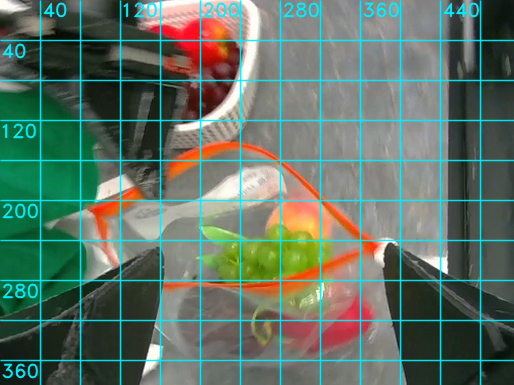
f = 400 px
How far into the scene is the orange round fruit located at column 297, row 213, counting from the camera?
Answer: 335 mm
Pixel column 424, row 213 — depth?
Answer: 453 mm
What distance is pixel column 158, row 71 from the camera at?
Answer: 236 mm
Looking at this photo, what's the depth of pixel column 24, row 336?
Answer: 71 mm
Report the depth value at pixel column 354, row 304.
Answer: 380 mm
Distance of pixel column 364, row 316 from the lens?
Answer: 383 mm
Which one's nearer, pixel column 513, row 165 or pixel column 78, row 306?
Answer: pixel column 78, row 306
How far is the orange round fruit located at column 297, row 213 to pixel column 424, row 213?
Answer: 199 mm
